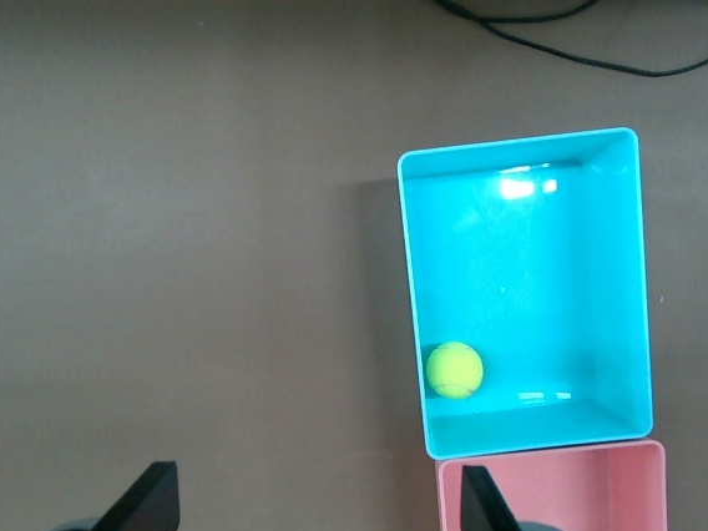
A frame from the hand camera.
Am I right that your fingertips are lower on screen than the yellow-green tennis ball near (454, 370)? Yes.
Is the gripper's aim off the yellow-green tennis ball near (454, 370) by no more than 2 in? no
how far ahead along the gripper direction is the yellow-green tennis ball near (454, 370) Looking down the gripper's axis, the fingertips are behind the yellow-green tennis ball near (454, 370) by 37 cm.
